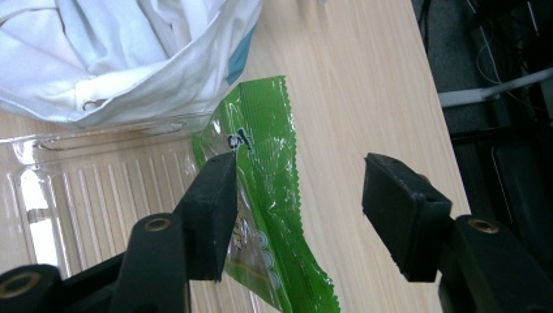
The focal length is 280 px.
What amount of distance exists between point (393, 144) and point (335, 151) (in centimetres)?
8.5

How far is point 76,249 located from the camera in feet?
0.70

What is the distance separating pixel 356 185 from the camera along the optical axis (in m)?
0.32

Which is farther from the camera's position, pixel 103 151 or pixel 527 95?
pixel 527 95

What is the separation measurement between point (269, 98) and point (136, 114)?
0.295ft

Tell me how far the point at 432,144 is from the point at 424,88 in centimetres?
7.6

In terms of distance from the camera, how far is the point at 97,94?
16.5 cm

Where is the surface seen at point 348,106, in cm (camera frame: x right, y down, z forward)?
(8.5, -5.9, 32.6)

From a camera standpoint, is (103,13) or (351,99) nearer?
(103,13)

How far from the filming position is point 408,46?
0.38 metres

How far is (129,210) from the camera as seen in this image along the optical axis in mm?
229

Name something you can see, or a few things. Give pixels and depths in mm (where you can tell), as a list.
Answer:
- packet (261, 131): 129 mm
- clear tray (98, 189)
- bag (131, 52): 231 mm

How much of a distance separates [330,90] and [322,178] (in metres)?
0.10

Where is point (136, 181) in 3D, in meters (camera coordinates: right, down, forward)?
(-0.115, 0.020, 0.234)

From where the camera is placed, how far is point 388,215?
0.279 ft

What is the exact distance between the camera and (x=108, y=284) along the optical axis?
63 mm

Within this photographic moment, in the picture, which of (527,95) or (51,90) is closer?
(51,90)

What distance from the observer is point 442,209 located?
7.0cm
